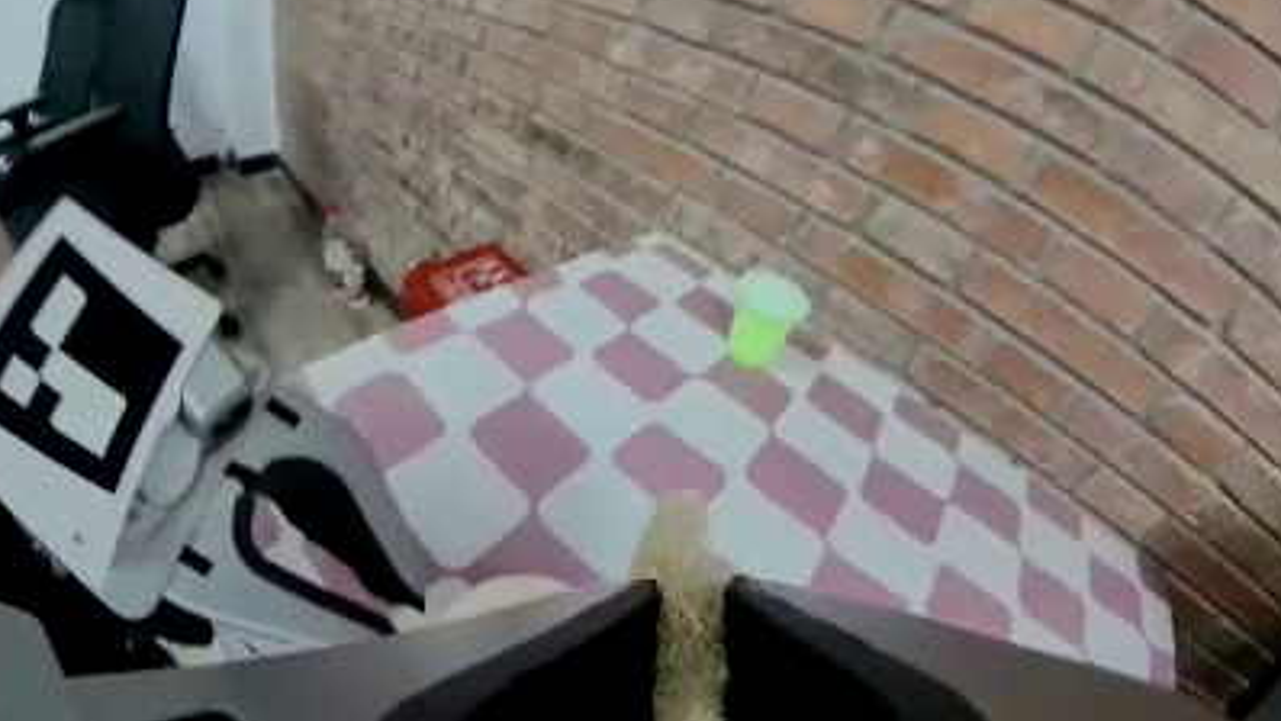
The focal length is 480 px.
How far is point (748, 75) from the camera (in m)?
0.521
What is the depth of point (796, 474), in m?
0.413
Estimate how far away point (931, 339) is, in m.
0.514
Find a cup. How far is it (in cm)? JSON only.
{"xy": [770, 304], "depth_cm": 46.8}
